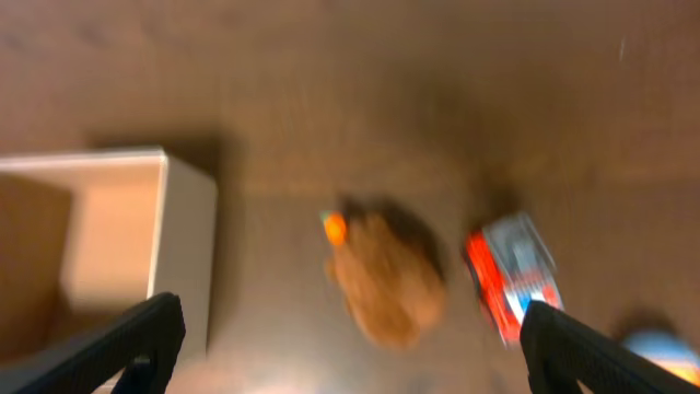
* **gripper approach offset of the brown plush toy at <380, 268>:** 17.4 cm
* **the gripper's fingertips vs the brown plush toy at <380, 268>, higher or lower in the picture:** lower
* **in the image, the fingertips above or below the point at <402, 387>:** above
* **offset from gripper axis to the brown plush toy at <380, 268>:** right by 2.7 cm and down by 10.8 cm
